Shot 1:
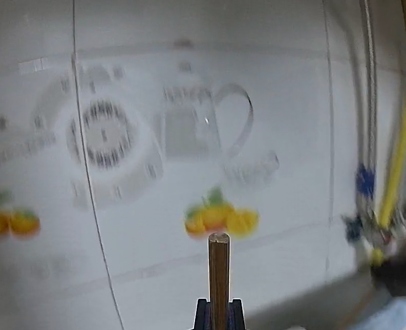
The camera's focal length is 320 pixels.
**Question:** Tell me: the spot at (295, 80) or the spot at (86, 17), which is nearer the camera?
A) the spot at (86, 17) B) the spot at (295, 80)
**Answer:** A)

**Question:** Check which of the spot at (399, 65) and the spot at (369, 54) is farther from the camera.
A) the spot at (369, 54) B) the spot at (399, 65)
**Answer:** B)

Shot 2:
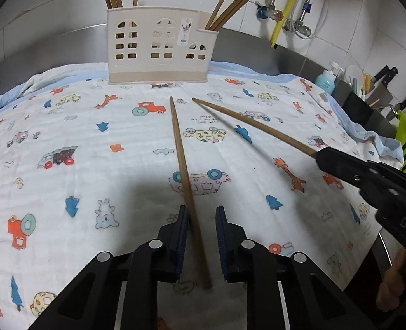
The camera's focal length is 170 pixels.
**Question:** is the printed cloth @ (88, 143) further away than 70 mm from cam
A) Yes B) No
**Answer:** A)

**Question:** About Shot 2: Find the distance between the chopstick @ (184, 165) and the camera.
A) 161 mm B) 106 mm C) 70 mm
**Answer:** A)

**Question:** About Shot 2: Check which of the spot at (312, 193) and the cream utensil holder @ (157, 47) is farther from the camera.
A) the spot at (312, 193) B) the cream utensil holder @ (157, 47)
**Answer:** B)

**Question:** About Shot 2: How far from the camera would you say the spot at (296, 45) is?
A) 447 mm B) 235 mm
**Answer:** A)

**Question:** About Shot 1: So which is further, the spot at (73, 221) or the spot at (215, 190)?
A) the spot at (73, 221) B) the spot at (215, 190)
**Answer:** B)

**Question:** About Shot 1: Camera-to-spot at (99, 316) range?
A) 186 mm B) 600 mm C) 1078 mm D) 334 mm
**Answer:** D)

